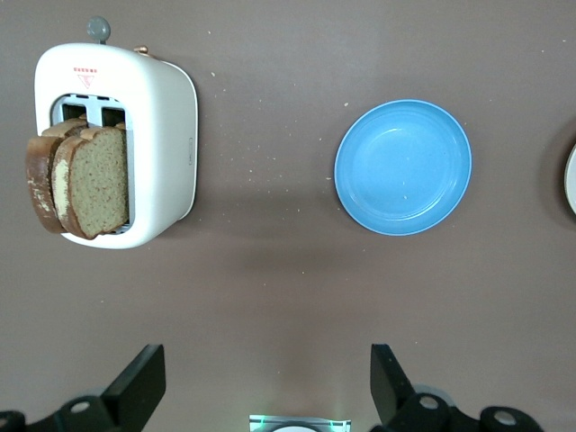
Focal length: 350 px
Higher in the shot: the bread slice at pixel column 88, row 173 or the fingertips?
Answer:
The bread slice at pixel column 88, row 173.
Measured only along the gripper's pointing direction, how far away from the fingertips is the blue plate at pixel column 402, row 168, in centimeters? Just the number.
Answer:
36.8
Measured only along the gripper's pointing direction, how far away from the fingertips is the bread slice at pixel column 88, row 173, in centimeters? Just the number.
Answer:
17.6
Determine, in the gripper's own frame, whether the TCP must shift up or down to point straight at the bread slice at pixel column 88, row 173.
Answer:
up
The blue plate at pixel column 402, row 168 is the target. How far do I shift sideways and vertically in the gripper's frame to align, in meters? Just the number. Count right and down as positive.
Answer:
0.177, -0.107
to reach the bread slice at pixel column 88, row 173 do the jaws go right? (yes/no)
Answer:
No.
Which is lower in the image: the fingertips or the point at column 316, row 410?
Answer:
The point at column 316, row 410.
